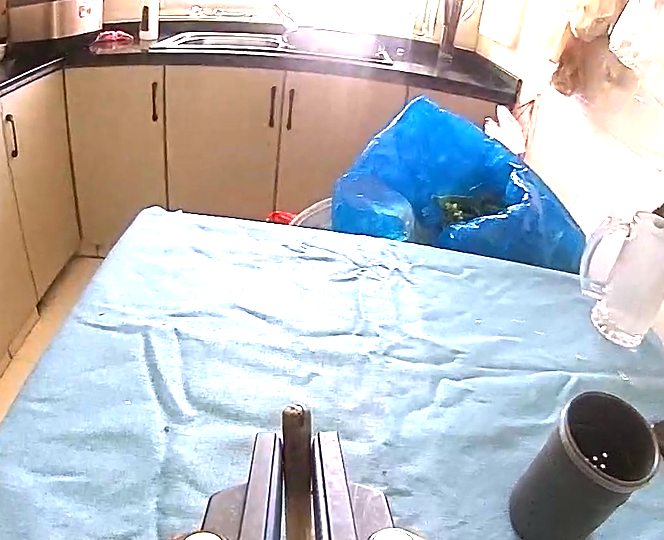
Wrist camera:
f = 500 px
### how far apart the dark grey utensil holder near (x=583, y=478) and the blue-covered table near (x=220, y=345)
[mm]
Approx. 319 millimeters.

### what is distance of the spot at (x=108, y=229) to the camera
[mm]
Approx. 1687 millimeters.

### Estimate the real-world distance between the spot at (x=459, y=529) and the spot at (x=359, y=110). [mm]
Approx. 1325 millimeters.

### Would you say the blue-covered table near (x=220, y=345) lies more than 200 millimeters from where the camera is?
Yes.

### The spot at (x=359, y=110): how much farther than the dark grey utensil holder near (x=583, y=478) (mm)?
Approx. 1195 millimeters.

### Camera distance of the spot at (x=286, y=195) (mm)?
Approx. 1611 millimeters.

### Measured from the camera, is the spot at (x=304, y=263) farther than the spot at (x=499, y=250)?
No.

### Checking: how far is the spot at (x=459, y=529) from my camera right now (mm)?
Approx. 313 millimeters.

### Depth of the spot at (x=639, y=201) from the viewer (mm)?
Approx. 786 millimeters.

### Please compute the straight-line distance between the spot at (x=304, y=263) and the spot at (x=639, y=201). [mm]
Approx. 654 millimeters.

